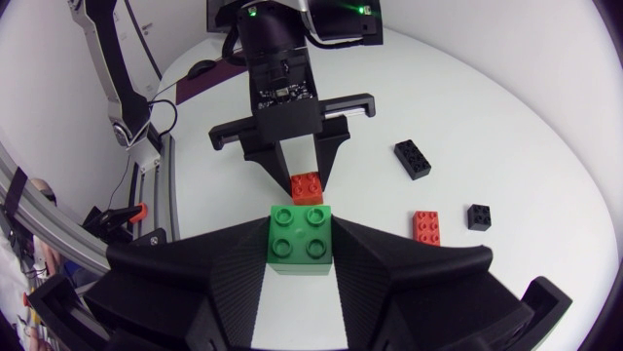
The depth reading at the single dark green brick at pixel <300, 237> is 4.2 in.
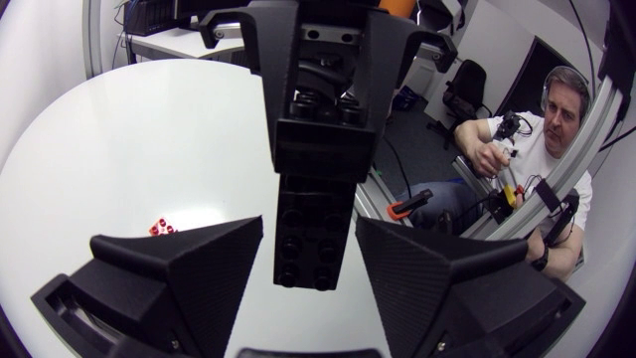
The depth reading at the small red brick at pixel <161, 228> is 9.8 in.
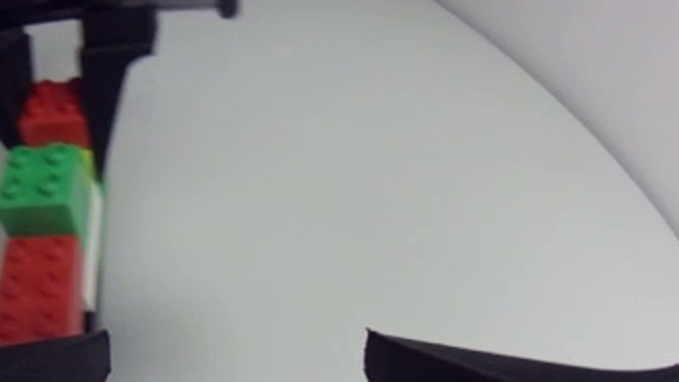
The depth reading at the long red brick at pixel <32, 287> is 5.0 in.
